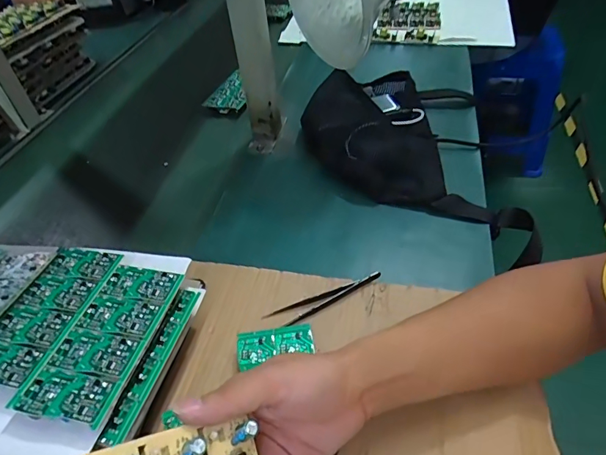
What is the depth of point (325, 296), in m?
0.423
